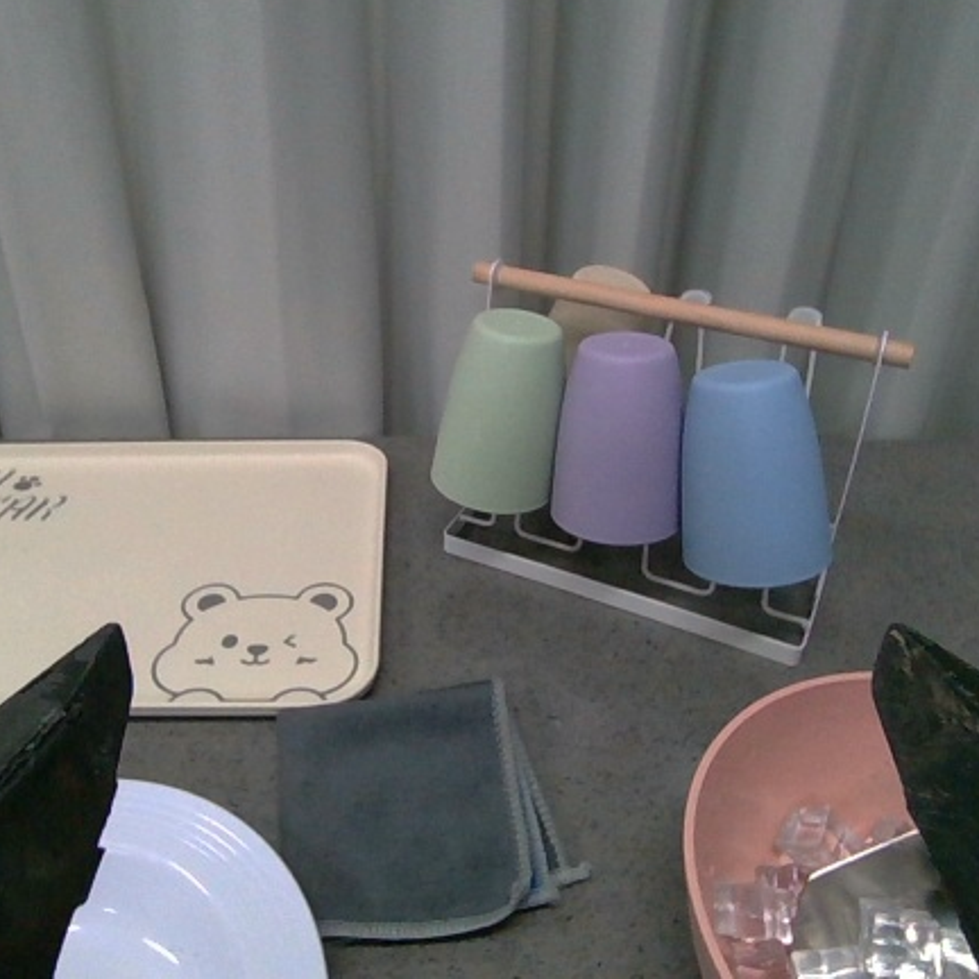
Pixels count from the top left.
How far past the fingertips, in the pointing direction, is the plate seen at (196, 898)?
~5.9 in.

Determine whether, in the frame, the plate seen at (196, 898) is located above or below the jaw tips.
Below.

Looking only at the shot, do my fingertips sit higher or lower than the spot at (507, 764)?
Higher.

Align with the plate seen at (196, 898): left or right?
Left.

